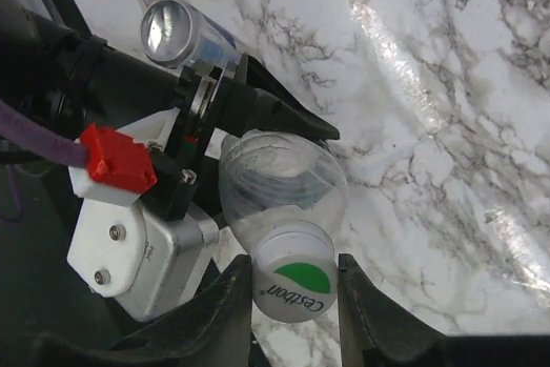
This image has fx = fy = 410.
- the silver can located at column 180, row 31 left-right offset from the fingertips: left: 3.6 in
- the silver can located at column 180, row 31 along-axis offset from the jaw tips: 8.5 in
